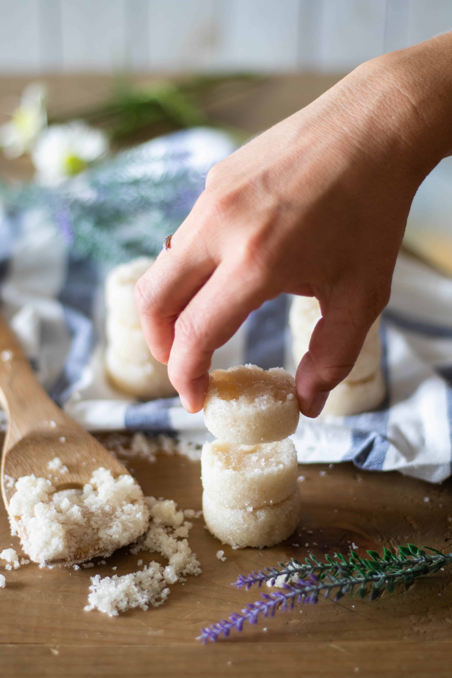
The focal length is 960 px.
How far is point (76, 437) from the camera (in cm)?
46.2
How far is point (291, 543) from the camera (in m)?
0.417
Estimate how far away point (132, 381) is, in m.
0.521
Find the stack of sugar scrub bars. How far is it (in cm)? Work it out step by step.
Position in the image: (250, 457)
Opposite edges: (250, 545), (251, 365)
Size in pixels = sqrt((251 - 250)^2 + (545 - 365)^2) = 180 px
Actual size ≈ 7.6 cm
Depth = focal length * actual size / size in pixels = 960 * 7.6 / 180 = 40.5 cm
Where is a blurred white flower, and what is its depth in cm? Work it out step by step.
Position in the image: (67, 151)
Opposite edges: (36, 168), (102, 131)
Size in pixels = sqrt((102 - 36)^2 + (168 - 131)^2) = 76 px
Actual size ≈ 5.7 cm
Depth = focal length * actual size / size in pixels = 960 * 5.7 / 76 = 72.0 cm
